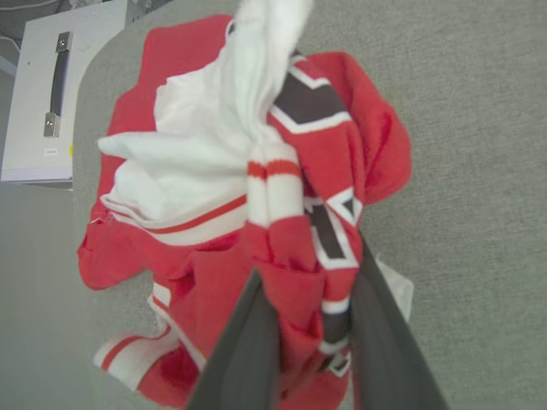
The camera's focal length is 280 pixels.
1. The white cabinet at (35, 114) vs the table at (511, 171): is the first one farther from the camera? (yes/no)
yes
2. The spot at (57, 258) vs the spot at (505, 379): is the first one farther from the camera? (yes/no)
yes
3. The spot at (519, 172) vs the spot at (91, 73): is the first one farther from the camera? (yes/no)
no
4. The spot at (510, 175) vs the spot at (67, 224): is the first one farther from the camera? (yes/no)
no
